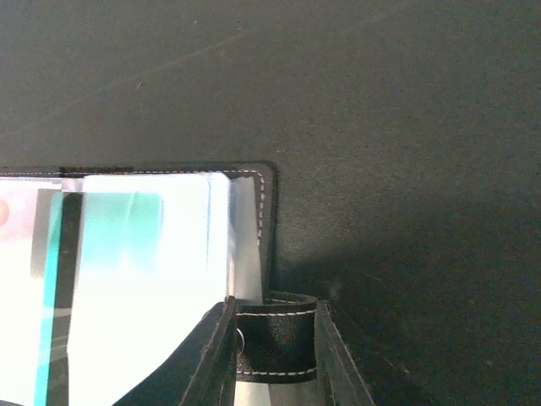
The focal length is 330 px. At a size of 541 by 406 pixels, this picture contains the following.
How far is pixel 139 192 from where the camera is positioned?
0.119 metres

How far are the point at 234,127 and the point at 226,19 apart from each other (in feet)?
0.142

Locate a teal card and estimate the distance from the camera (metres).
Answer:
[128,222], 0.119 metres

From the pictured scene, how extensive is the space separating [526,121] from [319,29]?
67 mm

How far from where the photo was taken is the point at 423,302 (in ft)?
0.296

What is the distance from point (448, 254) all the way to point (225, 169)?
0.075 m

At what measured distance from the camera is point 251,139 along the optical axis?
0.378ft

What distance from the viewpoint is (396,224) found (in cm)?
9.5

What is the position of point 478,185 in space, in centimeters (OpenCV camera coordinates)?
(5.7, -0.5, 8.8)

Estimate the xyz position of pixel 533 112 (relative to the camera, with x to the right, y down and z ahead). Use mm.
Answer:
(70, -24, 85)

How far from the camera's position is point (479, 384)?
0.084 metres

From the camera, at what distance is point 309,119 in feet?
0.355

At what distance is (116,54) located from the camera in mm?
145

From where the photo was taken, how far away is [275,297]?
0.343ft

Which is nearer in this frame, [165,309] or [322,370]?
[322,370]

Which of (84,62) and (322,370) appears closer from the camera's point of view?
(322,370)

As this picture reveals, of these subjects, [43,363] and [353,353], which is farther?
[43,363]
